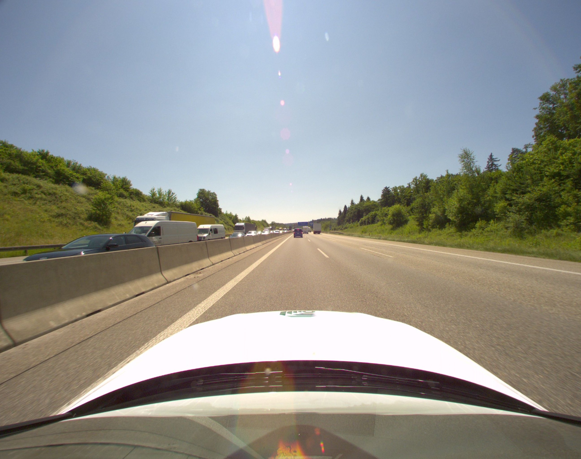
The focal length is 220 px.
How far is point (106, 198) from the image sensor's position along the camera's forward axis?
32.3 metres

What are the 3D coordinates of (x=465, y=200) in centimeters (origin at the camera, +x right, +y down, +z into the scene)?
(1778, -286, 2255)

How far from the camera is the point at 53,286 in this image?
372 centimetres

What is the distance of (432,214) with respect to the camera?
27.6 meters

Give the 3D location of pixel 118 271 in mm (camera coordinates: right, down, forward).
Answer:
(-4114, 996, 5072)

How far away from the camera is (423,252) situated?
1373 centimetres

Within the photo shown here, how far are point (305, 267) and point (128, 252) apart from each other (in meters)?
5.78

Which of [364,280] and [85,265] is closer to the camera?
[85,265]

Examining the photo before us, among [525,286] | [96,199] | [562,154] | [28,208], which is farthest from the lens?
[96,199]

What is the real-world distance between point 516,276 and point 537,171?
1742 centimetres

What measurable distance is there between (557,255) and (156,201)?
2630 inches

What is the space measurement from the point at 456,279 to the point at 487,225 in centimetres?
1881

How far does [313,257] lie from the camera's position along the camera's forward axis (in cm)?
1188

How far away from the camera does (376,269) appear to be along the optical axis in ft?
26.3

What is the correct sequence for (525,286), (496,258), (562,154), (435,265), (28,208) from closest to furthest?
(525,286) → (435,265) → (496,258) → (562,154) → (28,208)

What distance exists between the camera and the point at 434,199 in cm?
3102

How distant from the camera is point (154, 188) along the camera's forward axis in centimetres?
5609

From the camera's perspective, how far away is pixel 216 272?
26.5ft

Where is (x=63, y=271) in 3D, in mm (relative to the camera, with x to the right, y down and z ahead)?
(-4173, 763, 3920)

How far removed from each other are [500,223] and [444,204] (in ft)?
27.3

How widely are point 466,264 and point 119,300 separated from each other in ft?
38.1

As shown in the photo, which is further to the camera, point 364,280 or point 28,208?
point 28,208

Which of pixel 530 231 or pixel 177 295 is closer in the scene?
pixel 177 295
